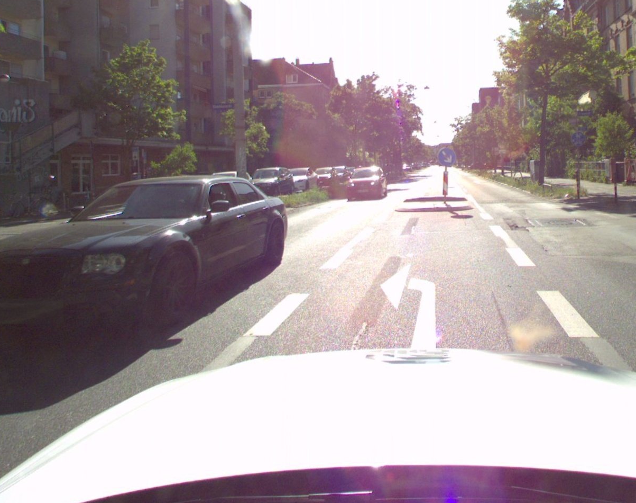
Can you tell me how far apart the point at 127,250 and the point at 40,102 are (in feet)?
82.2

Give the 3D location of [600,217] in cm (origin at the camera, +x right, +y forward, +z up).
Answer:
(690, 1163, 73)

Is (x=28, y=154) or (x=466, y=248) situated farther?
(x=28, y=154)

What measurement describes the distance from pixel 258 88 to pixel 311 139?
55.3 feet

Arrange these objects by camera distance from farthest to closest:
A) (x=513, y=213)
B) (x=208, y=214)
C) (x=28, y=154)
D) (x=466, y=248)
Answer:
1. (x=28, y=154)
2. (x=513, y=213)
3. (x=466, y=248)
4. (x=208, y=214)

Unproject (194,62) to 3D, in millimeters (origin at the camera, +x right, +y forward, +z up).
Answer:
(-11837, 50198, 18216)

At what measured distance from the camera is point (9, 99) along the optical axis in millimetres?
24799

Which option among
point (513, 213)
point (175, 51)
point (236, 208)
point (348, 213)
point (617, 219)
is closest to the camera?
point (236, 208)

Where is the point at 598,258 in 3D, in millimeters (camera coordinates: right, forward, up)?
(4166, 7191, -144)

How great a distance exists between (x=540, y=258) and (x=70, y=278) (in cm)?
596

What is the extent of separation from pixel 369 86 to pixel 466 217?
2566 cm

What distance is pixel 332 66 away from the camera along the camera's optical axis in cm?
7601

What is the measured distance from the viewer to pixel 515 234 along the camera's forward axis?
9654mm

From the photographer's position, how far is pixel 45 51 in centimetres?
4257

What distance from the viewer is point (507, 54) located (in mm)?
24132

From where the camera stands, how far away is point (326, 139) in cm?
7420

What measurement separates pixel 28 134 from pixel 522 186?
23.9 meters

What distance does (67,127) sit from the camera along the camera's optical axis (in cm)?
2625

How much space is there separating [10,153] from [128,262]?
794 inches

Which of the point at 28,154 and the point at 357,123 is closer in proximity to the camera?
the point at 28,154

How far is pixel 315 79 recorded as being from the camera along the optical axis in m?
71.7

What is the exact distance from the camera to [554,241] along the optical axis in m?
8.85

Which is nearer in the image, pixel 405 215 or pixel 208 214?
pixel 208 214
